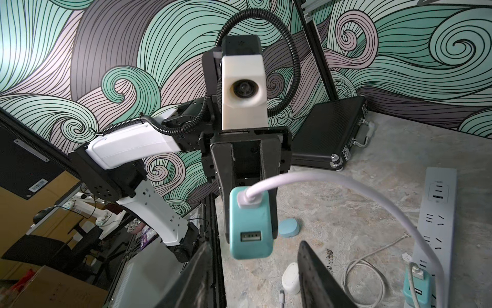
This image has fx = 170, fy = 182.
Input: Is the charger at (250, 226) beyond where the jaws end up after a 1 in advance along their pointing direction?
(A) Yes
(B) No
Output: B
